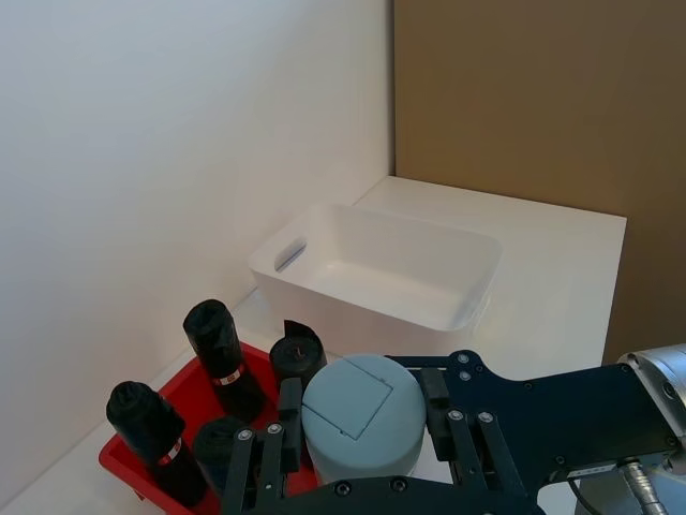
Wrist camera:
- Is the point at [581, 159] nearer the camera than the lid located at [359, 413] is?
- nope
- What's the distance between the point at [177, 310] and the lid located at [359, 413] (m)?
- Roughly 0.458m in a straight line.
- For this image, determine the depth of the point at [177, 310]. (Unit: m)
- Somewhere near 0.564m.
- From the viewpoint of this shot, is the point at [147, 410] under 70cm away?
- yep
